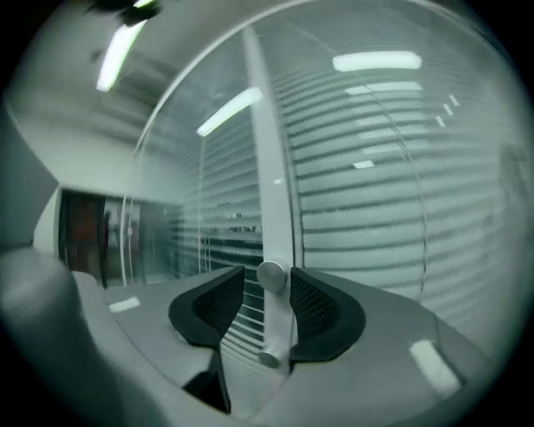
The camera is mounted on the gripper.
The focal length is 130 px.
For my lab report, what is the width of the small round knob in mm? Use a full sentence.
The span of the small round knob from edge to edge is 31 mm.
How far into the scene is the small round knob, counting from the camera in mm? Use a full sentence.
Along the camera's viewing axis, the small round knob is 109 mm out.
